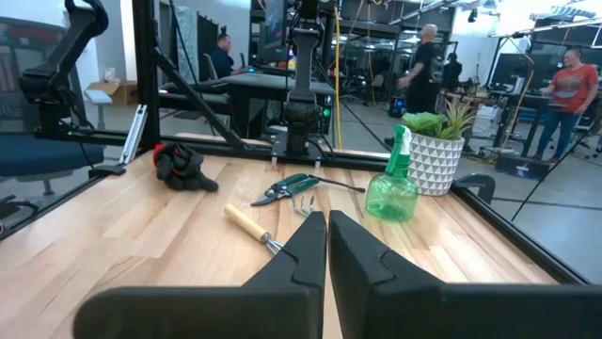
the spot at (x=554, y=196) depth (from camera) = 329.3cm.
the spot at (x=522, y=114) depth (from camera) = 438.4cm.
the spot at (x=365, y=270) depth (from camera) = 6.5cm.
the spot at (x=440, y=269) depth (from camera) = 41.1cm.
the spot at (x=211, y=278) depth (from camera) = 34.9cm.
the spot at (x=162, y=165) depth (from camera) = 55.4cm.
